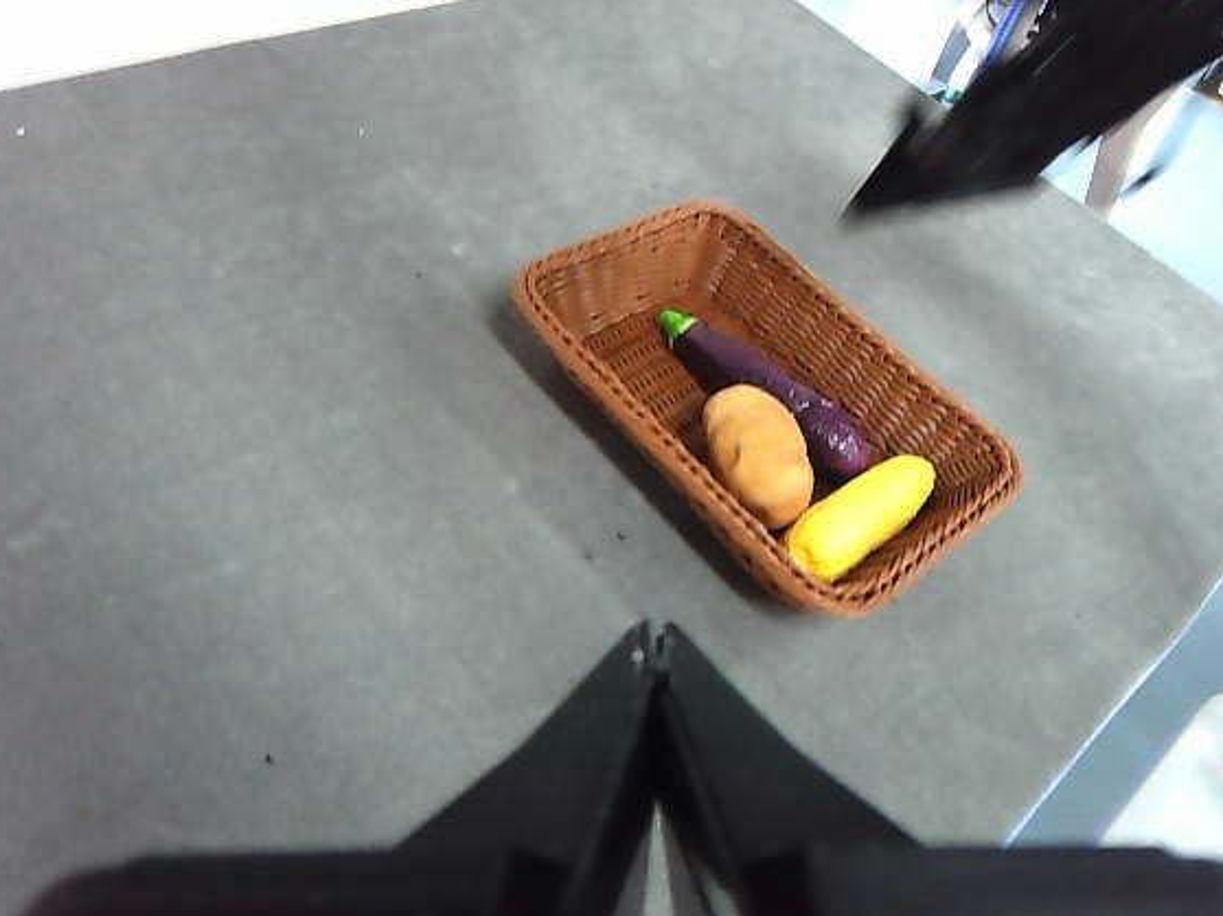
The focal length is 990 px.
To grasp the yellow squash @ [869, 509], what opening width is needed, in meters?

0.038

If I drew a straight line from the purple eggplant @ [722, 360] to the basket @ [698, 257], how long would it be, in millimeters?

101

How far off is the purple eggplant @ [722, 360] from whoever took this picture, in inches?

25.5

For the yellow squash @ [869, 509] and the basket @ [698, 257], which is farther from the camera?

basket

